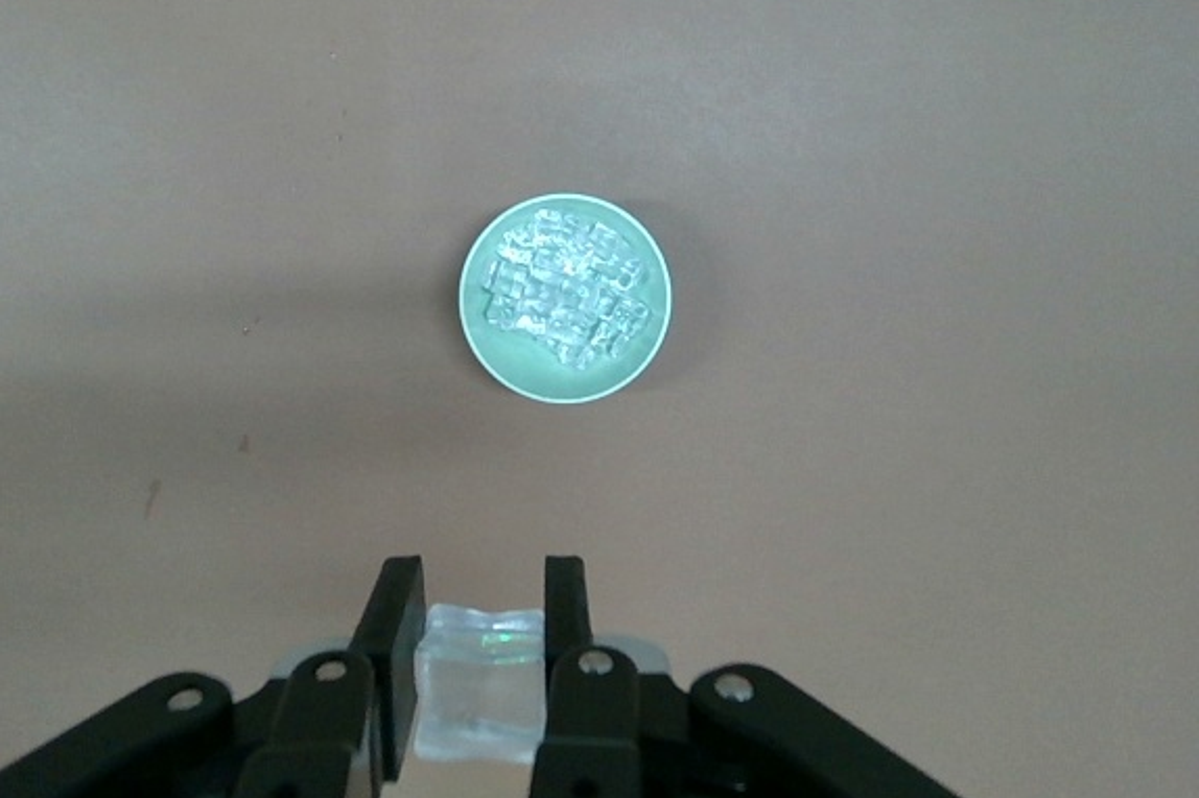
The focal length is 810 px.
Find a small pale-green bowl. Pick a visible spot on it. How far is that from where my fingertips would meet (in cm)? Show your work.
Where the fingertips would meet: at (482, 600), depth ≈ 16.4 cm
Small pale-green bowl: at (514, 356), depth ≈ 54.4 cm
Forward = object depth - fingertip depth = 54.4 - 16.4 = 38.0 cm
Right of the fingertips ≈ -0.3 cm
Down from the fingertips ≈ -2.6 cm
Distance = √(forward² + right² + down²) = √(38.0² + (-0.3)² + (-2.6)²) = 38.1 cm
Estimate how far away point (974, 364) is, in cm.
56.2
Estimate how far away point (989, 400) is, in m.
0.565
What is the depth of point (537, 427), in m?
0.580
